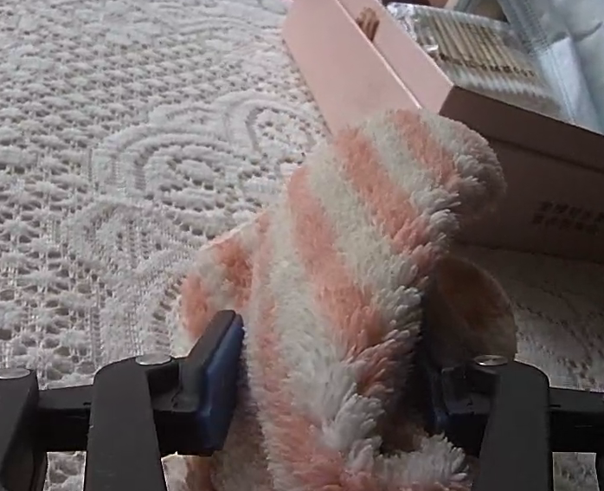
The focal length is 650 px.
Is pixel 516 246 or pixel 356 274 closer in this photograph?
pixel 356 274

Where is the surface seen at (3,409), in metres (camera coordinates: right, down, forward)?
(-0.043, 0.024, 0.084)

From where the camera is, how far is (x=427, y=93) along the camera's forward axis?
0.24m

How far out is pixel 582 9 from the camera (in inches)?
12.25

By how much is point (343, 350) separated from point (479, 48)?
22.5cm

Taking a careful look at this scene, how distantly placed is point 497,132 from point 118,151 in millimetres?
145

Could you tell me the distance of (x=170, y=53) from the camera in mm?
315

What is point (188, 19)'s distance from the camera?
359mm

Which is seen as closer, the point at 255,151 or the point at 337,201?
the point at 337,201

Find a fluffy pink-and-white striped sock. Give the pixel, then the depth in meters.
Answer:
(359, 266), 0.131 meters

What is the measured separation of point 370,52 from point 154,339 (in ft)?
0.56

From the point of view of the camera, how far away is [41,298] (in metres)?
0.17

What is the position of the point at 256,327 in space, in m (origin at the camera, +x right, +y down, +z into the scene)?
(-0.009, 0.017, 0.131)

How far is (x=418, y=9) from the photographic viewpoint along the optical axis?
30.5cm

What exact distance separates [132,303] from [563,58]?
0.825 ft

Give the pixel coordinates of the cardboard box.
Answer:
(489, 119)

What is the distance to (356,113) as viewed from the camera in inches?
11.31

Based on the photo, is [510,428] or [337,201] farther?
[337,201]

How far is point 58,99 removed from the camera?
242 mm
